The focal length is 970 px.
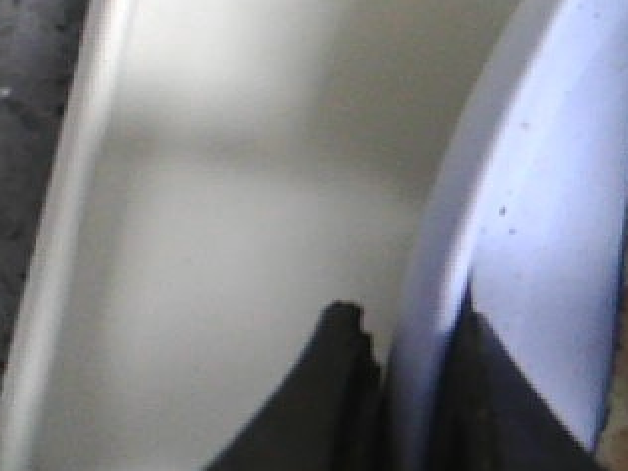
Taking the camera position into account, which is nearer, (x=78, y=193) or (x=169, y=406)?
(x=78, y=193)

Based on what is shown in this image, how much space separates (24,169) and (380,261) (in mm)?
68

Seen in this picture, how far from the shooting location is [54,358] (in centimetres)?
14.2

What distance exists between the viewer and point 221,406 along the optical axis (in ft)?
0.528

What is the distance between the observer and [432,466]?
10.6 centimetres

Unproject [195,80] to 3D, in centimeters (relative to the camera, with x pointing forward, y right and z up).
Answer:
(15.2, -1.8, 2.4)

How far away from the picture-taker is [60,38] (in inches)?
5.50

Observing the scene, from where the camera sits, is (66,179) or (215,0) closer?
(66,179)

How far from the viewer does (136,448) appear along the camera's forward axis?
151mm

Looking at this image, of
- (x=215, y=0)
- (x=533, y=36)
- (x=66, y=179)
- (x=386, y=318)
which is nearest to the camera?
(x=533, y=36)

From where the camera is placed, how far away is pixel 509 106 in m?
0.104

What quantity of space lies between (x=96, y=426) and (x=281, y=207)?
4.5 cm

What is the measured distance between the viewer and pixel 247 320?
6.43 inches

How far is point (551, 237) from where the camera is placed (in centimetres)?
15.3

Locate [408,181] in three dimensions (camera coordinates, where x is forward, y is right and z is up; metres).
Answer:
(0.183, 0.018, 0.010)

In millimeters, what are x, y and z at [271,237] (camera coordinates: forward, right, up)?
(165, -7, 0)

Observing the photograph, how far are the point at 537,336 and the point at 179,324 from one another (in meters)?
0.056

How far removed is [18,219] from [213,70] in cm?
3.7

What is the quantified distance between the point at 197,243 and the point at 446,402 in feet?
0.206

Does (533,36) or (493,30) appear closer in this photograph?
(533,36)

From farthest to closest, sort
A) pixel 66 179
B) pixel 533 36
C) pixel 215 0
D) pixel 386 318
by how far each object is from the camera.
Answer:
1. pixel 386 318
2. pixel 215 0
3. pixel 66 179
4. pixel 533 36

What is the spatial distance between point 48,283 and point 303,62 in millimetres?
59

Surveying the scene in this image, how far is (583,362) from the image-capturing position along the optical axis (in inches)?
6.31
